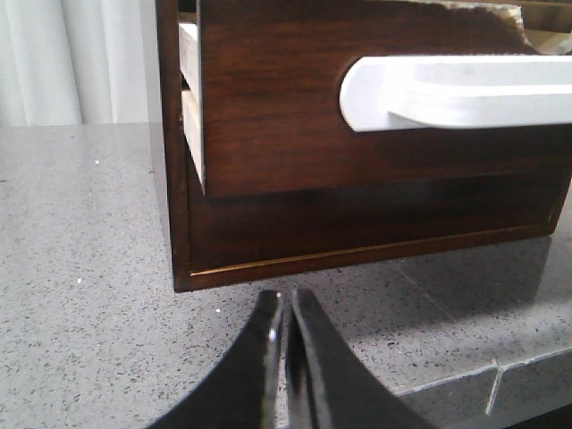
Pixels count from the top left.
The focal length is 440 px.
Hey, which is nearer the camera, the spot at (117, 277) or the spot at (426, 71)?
spot at (426, 71)
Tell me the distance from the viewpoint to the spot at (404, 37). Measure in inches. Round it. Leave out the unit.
7
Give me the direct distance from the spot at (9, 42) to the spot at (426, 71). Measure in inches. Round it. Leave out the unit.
24
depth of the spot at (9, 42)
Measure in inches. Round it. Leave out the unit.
23
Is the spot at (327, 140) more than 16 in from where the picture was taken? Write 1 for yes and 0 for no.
0
